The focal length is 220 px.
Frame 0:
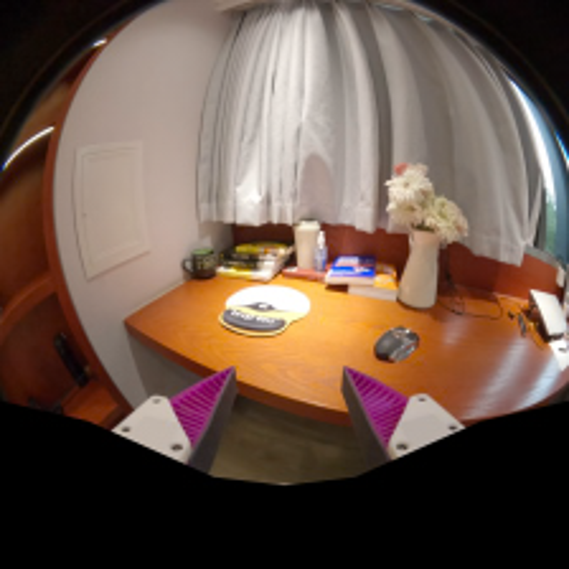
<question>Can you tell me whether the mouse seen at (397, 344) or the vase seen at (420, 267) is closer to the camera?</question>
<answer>mouse</answer>
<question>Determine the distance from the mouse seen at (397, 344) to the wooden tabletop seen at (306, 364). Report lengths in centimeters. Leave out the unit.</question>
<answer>18.4</answer>
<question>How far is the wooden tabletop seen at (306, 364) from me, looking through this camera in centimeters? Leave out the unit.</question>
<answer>39.6</answer>
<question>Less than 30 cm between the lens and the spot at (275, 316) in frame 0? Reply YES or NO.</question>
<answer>NO</answer>
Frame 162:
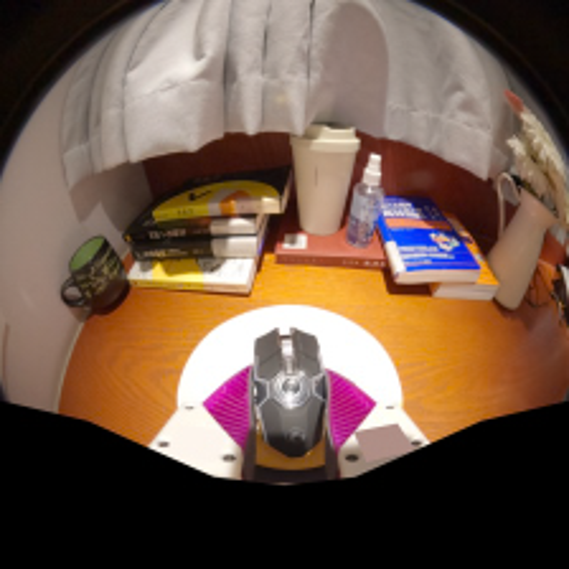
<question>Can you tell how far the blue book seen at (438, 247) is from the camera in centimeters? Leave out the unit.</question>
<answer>26.4</answer>
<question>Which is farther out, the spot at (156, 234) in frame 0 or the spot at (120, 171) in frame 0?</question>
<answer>spot at (156, 234) in frame 0</answer>
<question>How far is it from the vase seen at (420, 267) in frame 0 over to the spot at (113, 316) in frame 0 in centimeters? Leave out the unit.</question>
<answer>86.8</answer>
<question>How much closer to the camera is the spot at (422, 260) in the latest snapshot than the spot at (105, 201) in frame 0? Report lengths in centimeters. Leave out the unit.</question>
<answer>14.6</answer>
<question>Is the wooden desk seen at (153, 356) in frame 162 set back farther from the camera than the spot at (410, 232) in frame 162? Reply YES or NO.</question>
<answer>NO</answer>
